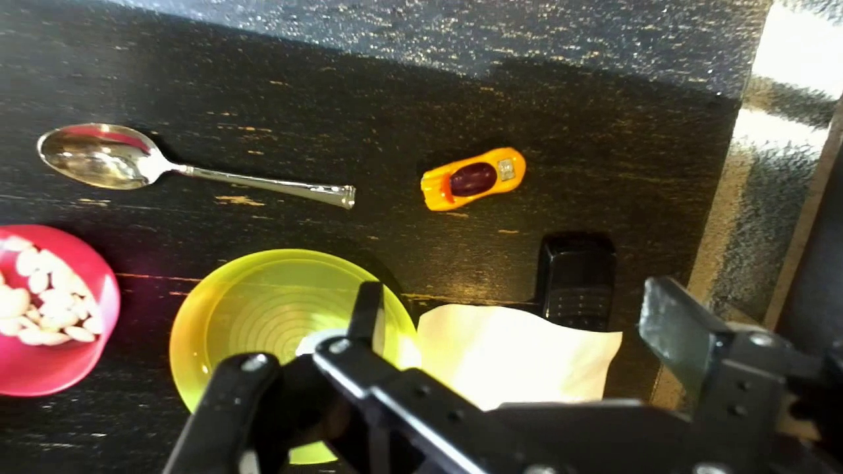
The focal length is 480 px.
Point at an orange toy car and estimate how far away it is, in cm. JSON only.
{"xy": [478, 176], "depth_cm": 32.8}
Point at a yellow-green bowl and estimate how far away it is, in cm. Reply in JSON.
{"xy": [276, 297], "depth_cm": 36.6}
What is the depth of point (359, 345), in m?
0.12
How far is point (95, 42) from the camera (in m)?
0.31
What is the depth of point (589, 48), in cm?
32.7
